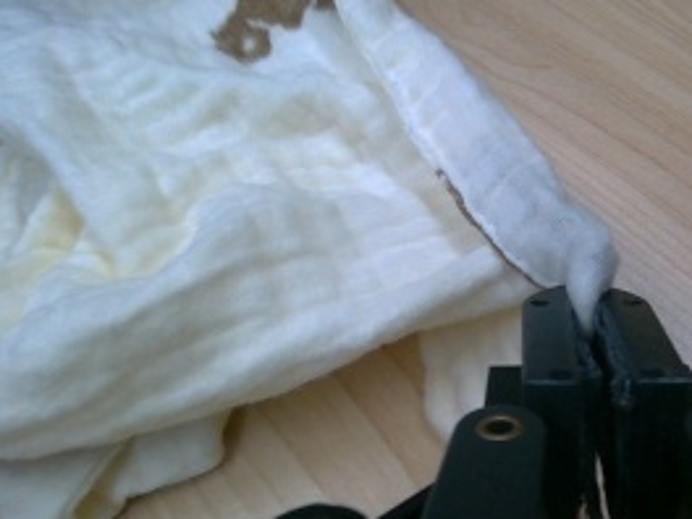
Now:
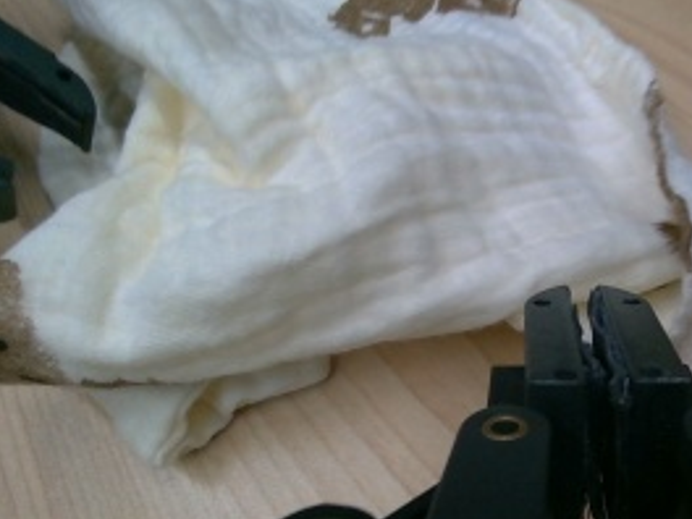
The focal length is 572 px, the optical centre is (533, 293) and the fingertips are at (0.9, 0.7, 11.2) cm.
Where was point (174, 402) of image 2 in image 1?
[61, 500]
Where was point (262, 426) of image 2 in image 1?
[165, 515]
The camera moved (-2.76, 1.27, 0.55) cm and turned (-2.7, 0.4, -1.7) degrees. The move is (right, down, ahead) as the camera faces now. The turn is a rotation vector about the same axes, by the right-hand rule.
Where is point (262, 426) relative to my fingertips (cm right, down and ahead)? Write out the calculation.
In image 1: (165, 515)
Lens distortion: small
Corrected for the turn = (165, 515) rotated by (2.7, -0.4, 1.7) degrees = (160, 475)
Disparity in x = 160 - 262 = -102 px
Pixels from centre = 160 - 533 = -373 px
Depth = (focal length * move right - pixels from centre * move ahead) / disparity = (572 * (-2.76) - (-373) * 0.55) / (-102) = (-1578.72 - (-205.15)) / (-102) = -1373.57 / (-102) = 13.5 cm
Right of the camera = (x - centre x) * depth / focal length = (262 - 533) * 13.5 / 572 = -6.4 cm
Down from the camera = (y - centre y) * depth / focal length = (426 - 293) * 13.5 / 572 = 3.1 cm
From the fingertips = (right, down, depth) - fingertips = (-6.4, 3.1, 13.5) - (0.9, 0.7, 11.2) = (-7.3, 2.4, 2.3) cm
Between the fingers? no
